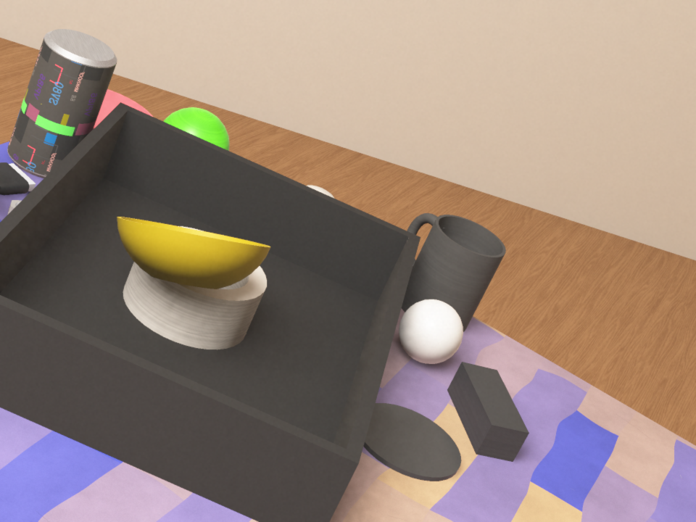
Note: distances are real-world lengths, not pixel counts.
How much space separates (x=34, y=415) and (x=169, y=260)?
0.497 feet

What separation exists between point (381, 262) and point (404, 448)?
0.239 m

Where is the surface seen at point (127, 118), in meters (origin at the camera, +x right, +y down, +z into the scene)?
(-0.199, -0.129, 1.306)

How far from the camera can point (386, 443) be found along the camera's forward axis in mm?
1132

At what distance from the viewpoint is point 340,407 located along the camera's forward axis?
1152mm

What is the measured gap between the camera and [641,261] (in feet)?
14.187

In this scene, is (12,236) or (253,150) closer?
(12,236)

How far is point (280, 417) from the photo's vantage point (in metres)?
1.105

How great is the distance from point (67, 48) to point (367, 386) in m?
0.424

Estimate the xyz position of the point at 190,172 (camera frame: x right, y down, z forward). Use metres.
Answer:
(-0.144, -0.081, 1.318)

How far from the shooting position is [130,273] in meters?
1.165

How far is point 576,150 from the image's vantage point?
4.264 meters

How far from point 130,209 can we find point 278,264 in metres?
0.143

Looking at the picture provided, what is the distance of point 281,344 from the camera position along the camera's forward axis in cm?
120.2

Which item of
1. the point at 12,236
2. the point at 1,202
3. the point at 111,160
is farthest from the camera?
the point at 111,160

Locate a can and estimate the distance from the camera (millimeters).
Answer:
(61, 99), 1254 millimeters

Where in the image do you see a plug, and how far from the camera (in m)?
(14,180), 1.241 m

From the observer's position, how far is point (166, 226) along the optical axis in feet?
3.764

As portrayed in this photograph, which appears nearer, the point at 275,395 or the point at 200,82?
the point at 275,395
